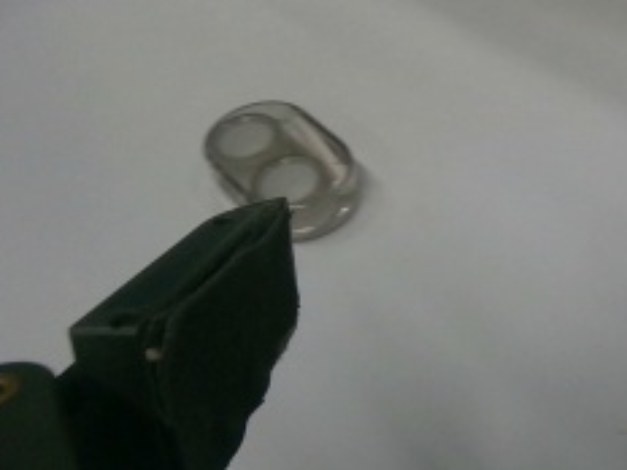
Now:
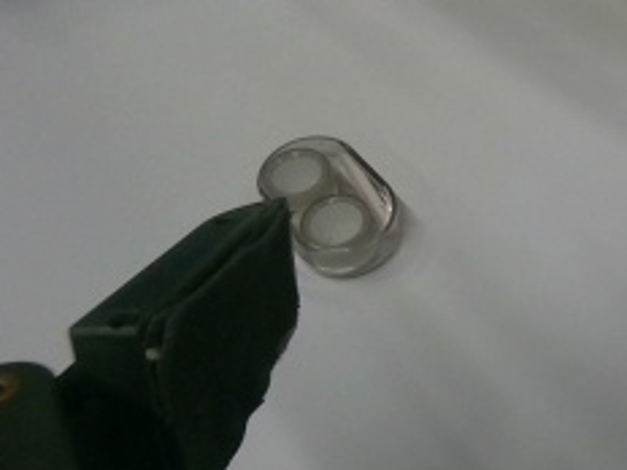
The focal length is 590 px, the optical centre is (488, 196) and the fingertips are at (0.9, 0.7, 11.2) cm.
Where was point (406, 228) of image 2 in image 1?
[365, 188]
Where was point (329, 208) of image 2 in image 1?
[282, 169]
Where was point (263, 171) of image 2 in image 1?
[211, 136]
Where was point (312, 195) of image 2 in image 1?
[263, 157]
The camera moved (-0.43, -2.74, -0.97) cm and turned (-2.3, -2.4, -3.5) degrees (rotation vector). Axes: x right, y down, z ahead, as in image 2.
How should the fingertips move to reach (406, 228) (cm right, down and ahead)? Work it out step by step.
Match in image 1: (365, 188)
Lens distortion: small
Without the rotation = (365, 188) rotated by (2.3, 2.4, 3.5) degrees = (392, 158)
Parallax in y = 158 − 228 = -70 px
Pixels from centre = 158 − 196 = -38 px
Depth = (focal length × move down − pixels from centre × move ahead) / parallax = (590 × (-2.74) − (-38) × (-0.97)) / (-70) = (-1616.6 − 36.86) / (-70) = -1653.46 / (-70) = 23.6 cm
Right of the camera = (x − centre x) × depth / focal length = (406 − 488) × 23.6 / 590 = -3.3 cm
Down from the camera = (y − centre y) × depth / focal length = (228 − 196) × 23.6 / 590 = 1.3 cm
Offset = (right, down, depth) − fingertips = (-3.3, 1.3, 23.6) − (0.9, 0.7, 11.2) = (-4.2, 0.6, 12.4) cm
Would closing now pinch that exact spot? no
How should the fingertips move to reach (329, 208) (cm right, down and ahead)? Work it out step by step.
Match in image 1: (282, 169)
Lens distortion: small
Without the rotation = (282, 169) rotated by (2.3, 2.4, 3.5) degrees = (311, 134)
Parallax in y = 134 − 208 = -74 px
Pixels from centre = 134 − 196 = -62 px
Depth = (focal length × move down − pixels from centre × move ahead) / parallax = (590 × (-2.74) − (-62) × (-0.97)) / (-74) = (-1616.6 − 60.14) / (-74) = -1676.74 / (-74) = 22.7 cm
Right of the camera = (x − centre x) × depth / focal length = (329 − 488) × 22.7 / 590 = -6.1 cm
Down from the camera = (y − centre y) × depth / focal length = (208 − 196) × 22.7 / 590 = 0.5 cm
Offset = (right, down, depth) − fingertips = (-6.1, 0.5, 22.7) − (0.9, 0.7, 11.2) = (-7.0, -0.2, 11.5) cm
Would closing now pinch that exact spot? no
